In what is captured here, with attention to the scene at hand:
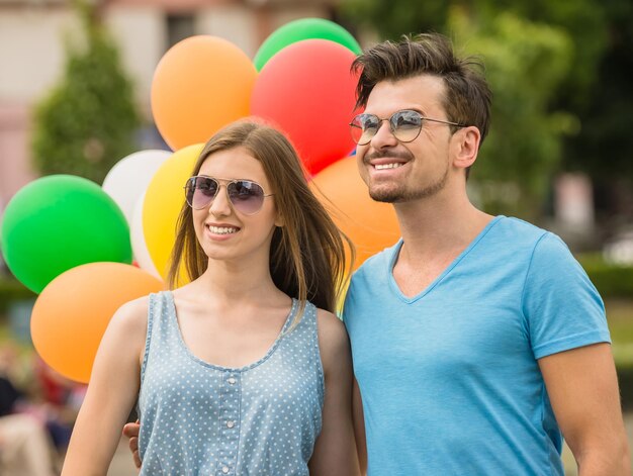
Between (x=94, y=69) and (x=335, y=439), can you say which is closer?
(x=335, y=439)

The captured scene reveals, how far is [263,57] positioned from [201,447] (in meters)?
2.08

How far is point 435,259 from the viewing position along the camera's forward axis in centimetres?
278

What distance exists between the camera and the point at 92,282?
347 cm

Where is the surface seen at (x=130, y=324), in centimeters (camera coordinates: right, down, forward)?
(-49, 23, 271)

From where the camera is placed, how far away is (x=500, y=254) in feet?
8.70

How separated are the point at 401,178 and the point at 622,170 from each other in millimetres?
21944

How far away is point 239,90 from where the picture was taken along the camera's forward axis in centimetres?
395

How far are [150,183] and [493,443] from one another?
1.70 metres

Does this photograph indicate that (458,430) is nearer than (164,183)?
Yes

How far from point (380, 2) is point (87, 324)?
757 inches

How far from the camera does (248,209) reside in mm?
2807

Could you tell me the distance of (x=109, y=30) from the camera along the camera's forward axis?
20875 mm

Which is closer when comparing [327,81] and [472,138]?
[472,138]

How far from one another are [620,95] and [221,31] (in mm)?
9882

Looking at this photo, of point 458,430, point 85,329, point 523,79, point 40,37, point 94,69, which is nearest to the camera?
point 458,430

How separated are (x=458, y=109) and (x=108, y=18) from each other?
2397 cm

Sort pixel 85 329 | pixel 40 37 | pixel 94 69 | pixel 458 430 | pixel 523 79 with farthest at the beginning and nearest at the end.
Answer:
pixel 40 37, pixel 94 69, pixel 523 79, pixel 85 329, pixel 458 430

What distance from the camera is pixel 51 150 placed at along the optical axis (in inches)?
794

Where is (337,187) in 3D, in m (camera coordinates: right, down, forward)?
(0.07, -0.18, 3.62)

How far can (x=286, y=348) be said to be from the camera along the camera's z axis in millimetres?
2777

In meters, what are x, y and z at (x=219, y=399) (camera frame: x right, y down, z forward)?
(-0.25, 0.42, 2.66)

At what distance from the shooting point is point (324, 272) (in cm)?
306
